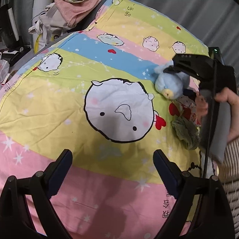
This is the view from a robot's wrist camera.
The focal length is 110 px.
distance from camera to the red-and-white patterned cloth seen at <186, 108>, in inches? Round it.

11

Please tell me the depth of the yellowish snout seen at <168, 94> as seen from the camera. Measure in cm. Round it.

24

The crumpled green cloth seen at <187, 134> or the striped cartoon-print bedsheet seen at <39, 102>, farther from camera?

crumpled green cloth

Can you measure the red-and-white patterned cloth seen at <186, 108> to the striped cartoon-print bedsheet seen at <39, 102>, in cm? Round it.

34

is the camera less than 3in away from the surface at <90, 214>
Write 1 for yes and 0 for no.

0

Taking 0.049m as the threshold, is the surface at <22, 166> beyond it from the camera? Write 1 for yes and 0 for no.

1

